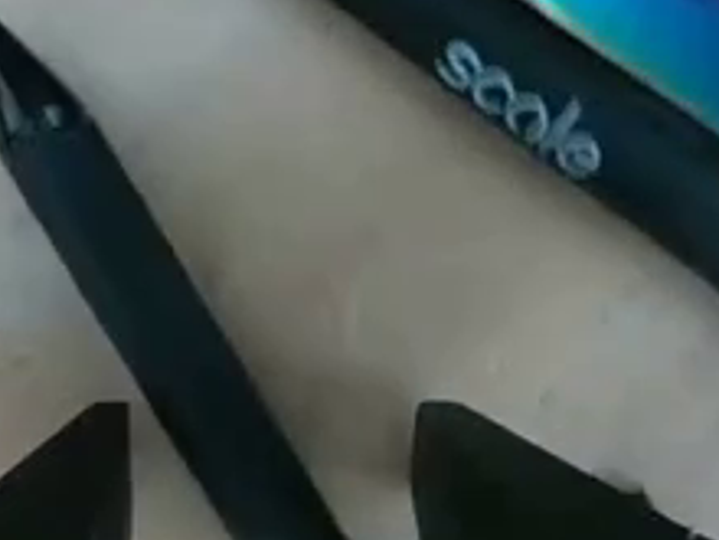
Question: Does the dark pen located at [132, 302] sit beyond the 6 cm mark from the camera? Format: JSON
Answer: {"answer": true}

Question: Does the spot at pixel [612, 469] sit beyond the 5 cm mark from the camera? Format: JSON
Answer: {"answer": true}

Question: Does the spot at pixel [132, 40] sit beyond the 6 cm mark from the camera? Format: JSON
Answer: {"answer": true}

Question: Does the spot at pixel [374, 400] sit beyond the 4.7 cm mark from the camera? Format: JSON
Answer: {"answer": true}

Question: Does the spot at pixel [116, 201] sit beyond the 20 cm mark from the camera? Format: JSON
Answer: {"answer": false}

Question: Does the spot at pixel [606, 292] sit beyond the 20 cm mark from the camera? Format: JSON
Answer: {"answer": false}

